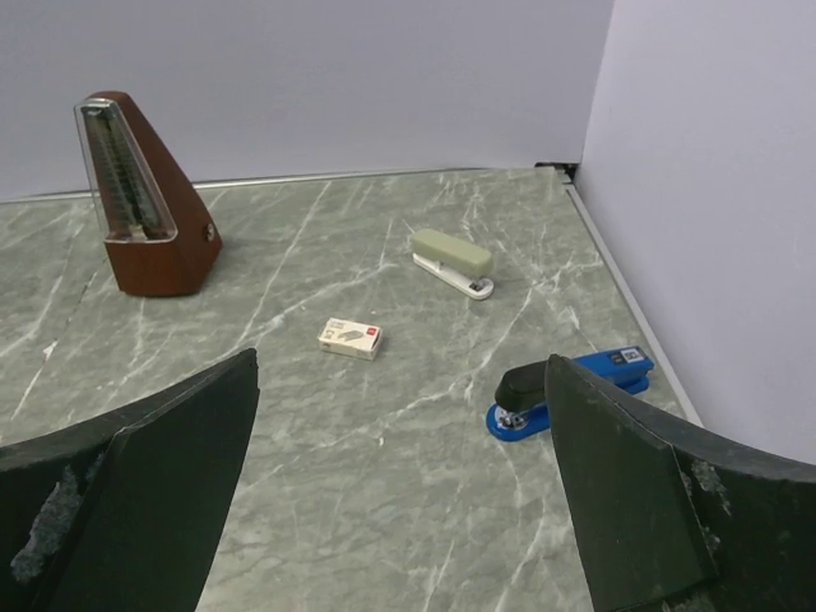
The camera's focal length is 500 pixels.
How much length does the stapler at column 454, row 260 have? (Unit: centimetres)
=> Approximately 10.1 centimetres
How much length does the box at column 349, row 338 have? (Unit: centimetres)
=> Approximately 5.8 centimetres
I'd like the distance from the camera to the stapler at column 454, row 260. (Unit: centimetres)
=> Approximately 53.3 centimetres
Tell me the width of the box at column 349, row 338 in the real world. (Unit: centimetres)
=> Approximately 3.4 centimetres
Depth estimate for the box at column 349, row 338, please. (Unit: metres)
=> Approximately 0.487 metres
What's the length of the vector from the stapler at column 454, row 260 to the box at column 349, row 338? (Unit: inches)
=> Approximately 5.5 inches
